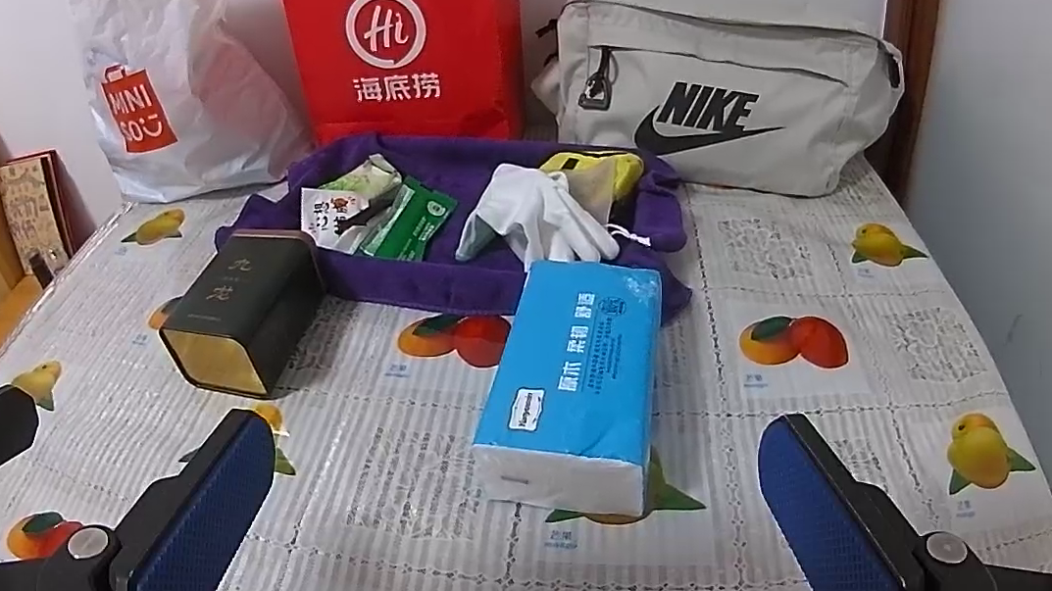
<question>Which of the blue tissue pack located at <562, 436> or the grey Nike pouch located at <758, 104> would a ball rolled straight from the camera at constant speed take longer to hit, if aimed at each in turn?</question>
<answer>The grey Nike pouch.</answer>
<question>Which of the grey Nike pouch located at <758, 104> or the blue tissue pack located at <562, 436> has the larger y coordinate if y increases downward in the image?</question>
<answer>The blue tissue pack.</answer>
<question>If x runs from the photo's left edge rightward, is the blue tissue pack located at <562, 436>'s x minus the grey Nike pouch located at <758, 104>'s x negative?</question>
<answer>Yes.</answer>
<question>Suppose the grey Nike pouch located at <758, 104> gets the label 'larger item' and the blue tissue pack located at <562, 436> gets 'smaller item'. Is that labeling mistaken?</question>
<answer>No.</answer>
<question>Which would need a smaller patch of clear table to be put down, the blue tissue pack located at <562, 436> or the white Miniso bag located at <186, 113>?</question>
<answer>The blue tissue pack.</answer>
